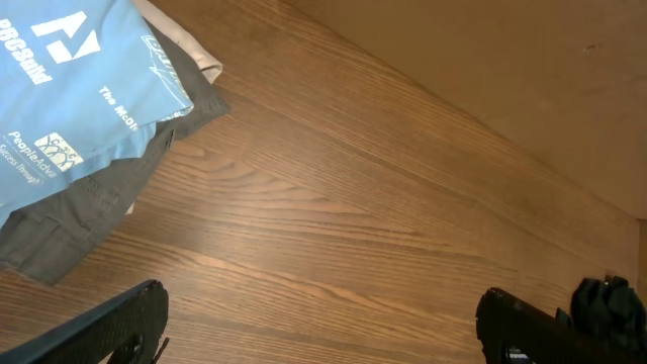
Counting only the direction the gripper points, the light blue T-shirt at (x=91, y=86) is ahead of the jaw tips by 22.4 cm.
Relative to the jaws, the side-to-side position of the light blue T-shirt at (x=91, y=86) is 20.6 cm to the left.
